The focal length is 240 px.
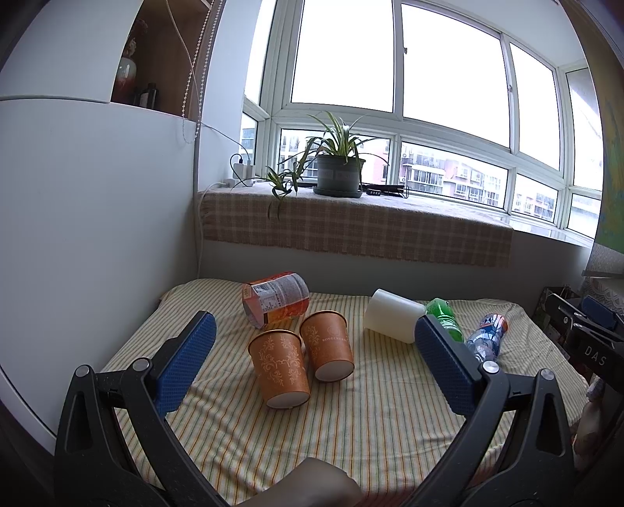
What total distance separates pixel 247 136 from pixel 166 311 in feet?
3.16

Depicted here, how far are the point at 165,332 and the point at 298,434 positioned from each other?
0.907 ft

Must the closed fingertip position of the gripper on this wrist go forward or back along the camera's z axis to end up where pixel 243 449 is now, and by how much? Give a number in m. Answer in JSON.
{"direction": "forward", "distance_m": 0.046}

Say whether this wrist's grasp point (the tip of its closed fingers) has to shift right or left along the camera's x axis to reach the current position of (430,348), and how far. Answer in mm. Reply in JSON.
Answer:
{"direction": "right", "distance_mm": 51}

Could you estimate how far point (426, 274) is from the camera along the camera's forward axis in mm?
607

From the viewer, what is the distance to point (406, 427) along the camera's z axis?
0.21m

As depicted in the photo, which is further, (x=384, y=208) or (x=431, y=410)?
(x=384, y=208)

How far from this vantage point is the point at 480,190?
4.125 ft

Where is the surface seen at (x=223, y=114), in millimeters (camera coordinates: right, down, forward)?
(-286, -423, 648)

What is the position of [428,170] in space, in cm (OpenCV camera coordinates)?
(68.4, -45.4, 126.1)

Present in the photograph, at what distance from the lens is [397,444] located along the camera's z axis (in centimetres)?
18.9

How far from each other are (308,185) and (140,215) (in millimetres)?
576

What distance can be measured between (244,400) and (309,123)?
4.180ft

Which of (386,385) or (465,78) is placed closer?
(386,385)

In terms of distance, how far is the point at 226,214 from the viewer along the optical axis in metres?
0.60

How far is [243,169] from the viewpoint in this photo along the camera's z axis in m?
0.76

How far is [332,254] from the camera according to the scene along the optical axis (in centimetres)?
61.2

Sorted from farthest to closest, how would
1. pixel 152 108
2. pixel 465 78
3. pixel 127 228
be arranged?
pixel 465 78
pixel 152 108
pixel 127 228

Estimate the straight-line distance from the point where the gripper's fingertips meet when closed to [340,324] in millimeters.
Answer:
209

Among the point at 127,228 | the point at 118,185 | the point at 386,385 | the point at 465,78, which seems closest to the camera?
the point at 386,385

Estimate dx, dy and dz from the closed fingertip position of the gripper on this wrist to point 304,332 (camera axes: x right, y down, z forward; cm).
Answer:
(-1.2, 8.5, 19.4)

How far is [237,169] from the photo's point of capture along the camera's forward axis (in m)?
0.76

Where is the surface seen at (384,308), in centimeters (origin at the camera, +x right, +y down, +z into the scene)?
(11.6, 10.0, 37.2)

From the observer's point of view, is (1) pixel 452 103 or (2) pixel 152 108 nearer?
(2) pixel 152 108

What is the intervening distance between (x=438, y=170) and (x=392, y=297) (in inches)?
47.08

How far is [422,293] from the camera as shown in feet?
2.04

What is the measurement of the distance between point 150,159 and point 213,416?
1.574 ft
